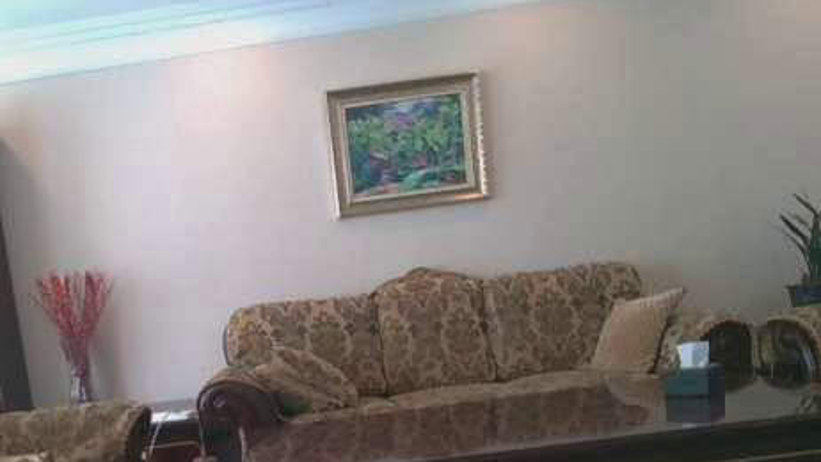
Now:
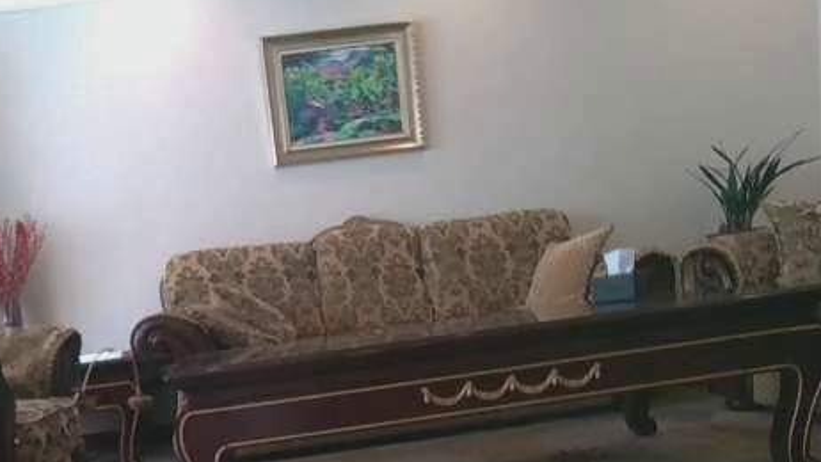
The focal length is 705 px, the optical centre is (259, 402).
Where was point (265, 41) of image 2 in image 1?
[329, 95]
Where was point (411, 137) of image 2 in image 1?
[475, 188]
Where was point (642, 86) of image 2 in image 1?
[719, 132]
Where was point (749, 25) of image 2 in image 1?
out of view
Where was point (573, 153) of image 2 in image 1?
[643, 202]
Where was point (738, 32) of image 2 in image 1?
out of view
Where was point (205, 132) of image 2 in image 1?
[269, 185]
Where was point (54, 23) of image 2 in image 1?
[124, 82]
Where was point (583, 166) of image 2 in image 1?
[655, 214]
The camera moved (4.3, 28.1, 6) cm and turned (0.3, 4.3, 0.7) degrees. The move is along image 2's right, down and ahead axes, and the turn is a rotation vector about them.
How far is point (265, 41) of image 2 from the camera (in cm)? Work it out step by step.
Match in image 1: (329, 95)
Lens distortion: small
Corrected for the turn = (329, 95) rotated by (-0.3, -4.3, -0.7) degrees = (272, 100)
Parallax in y = 100 − 41 = 59 px
Pixels from centre = 100 − 402 = -302 px
Depth = (focal length × move down − pixels from centre × move ahead) ÷ parallax = (705 × 28.1 − (-302) × 6) ÷ 59 = (19810.5 − (-1812)) ÷ 59 = 21622.5 ÷ 59 = 366.5 cm
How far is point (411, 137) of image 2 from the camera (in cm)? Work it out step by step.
Match in image 1: (475, 188)
Lens distortion: small
Corrected for the turn = (475, 188) rotated by (-0.3, -4.3, -0.7) degrees = (416, 194)
Parallax in y = 194 − 137 = 57 px
Pixels from centre = 194 − 402 = -208 px
Depth = (focal length × move down − pixels from centre × move ahead) ÷ parallax = (705 × 28.1 − (-208) × 6) ÷ 57 = (19810.5 − (-1248)) ÷ 57 = 21058.5 ÷ 57 = 369.4 cm
